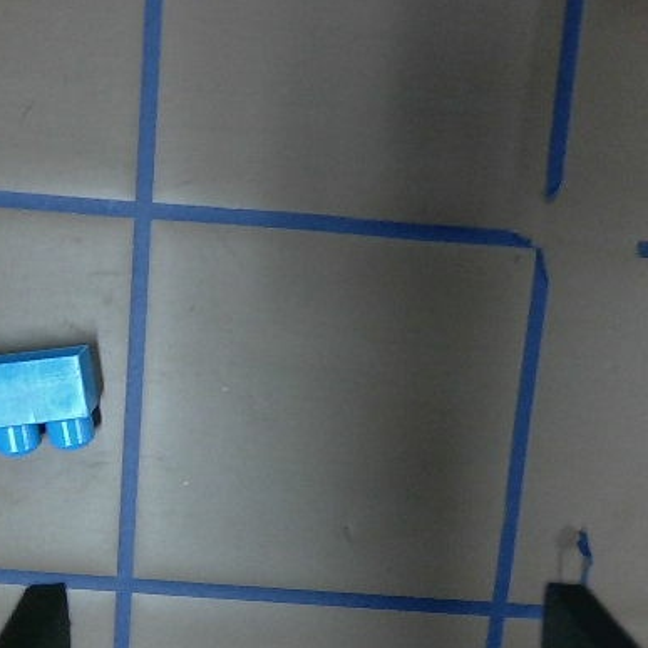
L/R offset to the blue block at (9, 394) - left: 15.2cm
